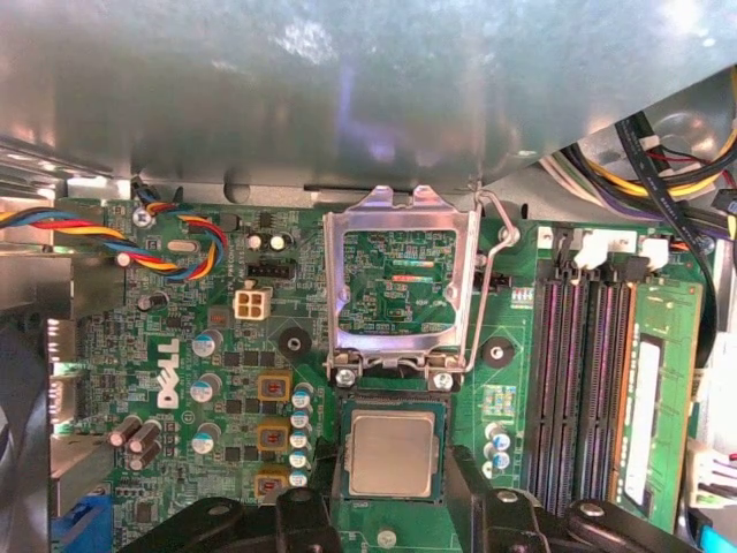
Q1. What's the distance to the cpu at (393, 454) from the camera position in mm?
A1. 166 mm

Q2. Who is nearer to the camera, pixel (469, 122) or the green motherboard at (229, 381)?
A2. Pixel (469, 122)

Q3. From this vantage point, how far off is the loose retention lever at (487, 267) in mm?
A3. 152 mm

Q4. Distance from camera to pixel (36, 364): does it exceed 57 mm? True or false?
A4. True

